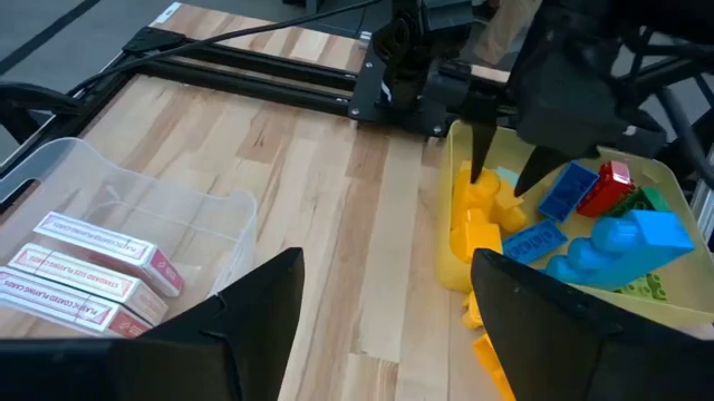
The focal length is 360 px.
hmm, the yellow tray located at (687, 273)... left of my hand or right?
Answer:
Right.
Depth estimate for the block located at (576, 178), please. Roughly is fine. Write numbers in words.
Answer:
Thirty-eight centimetres.
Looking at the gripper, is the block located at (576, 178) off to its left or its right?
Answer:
Right.
